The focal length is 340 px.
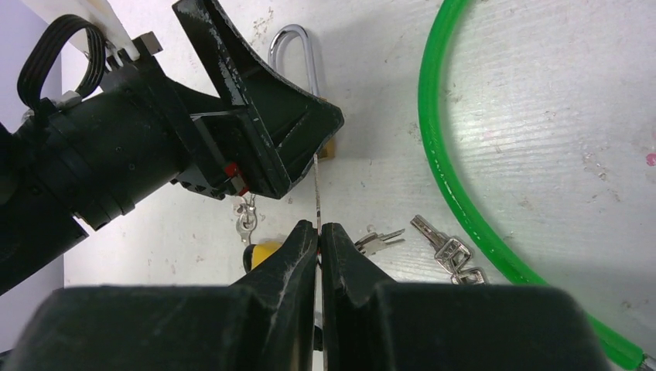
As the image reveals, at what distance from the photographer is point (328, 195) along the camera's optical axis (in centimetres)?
25.6

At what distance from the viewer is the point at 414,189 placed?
0.703 ft

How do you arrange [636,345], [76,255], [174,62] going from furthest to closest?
1. [76,255]
2. [174,62]
3. [636,345]

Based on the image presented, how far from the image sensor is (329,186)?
0.256 metres

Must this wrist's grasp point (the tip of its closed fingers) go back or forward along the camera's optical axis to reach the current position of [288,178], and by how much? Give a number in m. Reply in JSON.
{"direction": "forward", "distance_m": 0.031}

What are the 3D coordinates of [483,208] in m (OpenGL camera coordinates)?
(0.089, -0.013, -0.189)

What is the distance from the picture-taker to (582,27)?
16.1 cm

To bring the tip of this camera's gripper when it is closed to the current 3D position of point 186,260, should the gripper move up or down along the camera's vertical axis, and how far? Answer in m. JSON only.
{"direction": "down", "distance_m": 0.068}

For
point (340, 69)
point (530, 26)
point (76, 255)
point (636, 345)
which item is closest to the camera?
point (636, 345)

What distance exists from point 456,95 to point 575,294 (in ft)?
0.399

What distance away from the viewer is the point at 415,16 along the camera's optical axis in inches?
8.40

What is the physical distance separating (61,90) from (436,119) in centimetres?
77.9

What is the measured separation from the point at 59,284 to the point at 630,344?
2.907 ft

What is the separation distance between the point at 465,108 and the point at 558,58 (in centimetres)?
4.9

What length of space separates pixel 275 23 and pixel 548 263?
0.269 metres

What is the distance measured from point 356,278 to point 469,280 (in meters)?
0.137

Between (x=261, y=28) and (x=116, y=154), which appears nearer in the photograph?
(x=116, y=154)

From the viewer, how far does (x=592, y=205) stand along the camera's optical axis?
0.159 m

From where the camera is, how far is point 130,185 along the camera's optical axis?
0.165m

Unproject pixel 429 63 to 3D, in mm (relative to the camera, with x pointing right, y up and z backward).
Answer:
(60, 70, -194)

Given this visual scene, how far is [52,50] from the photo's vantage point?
0.477ft

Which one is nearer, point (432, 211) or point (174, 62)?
point (432, 211)

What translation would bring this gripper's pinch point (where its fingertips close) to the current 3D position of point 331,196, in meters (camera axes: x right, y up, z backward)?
(0.008, 0.009, -0.106)

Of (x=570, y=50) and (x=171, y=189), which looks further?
(x=171, y=189)

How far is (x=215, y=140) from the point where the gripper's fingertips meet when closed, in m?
0.078

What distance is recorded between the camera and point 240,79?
0.504 feet

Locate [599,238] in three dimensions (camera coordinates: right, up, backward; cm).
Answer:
(13.0, -2.5, -15.7)
